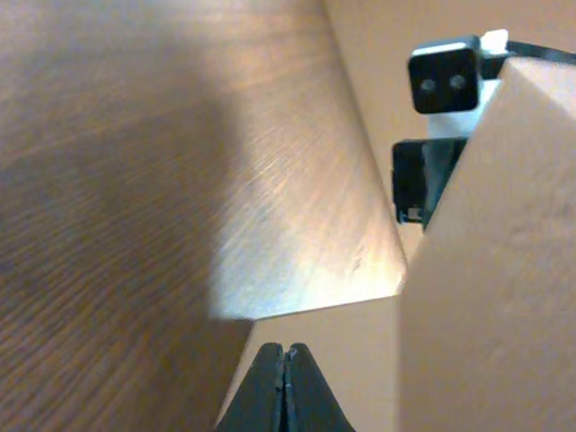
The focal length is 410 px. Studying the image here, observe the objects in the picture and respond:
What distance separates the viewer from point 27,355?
139 millimetres

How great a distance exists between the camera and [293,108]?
0.462 m

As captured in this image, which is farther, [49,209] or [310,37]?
[310,37]

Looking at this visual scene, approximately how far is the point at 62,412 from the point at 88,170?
99 mm

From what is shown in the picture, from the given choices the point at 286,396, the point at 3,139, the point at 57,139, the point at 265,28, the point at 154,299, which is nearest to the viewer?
the point at 286,396

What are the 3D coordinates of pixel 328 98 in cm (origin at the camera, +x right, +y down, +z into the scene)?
(6.2, -17.9, 62.5)

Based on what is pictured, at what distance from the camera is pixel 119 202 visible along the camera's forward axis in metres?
0.194

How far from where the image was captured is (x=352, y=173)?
646mm

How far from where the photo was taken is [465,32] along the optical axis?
722 mm

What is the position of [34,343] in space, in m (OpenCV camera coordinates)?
(-0.089, 0.045, 0.142)

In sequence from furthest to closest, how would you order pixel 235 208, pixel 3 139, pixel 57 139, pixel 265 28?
pixel 265 28
pixel 235 208
pixel 57 139
pixel 3 139

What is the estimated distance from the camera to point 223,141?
11.77 inches

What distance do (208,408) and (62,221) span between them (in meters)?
0.122

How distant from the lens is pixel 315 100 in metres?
0.555

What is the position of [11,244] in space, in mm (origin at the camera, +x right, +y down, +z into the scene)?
(-97, 10, 143)

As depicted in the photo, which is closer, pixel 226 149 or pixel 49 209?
pixel 49 209

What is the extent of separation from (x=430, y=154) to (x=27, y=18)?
0.748 feet

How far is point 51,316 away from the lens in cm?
15.0

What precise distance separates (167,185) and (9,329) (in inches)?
4.40

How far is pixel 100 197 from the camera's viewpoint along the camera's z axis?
7.24 inches

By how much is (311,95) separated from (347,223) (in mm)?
179

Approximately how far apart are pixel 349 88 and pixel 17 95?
2.357ft

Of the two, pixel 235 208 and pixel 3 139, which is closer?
pixel 3 139
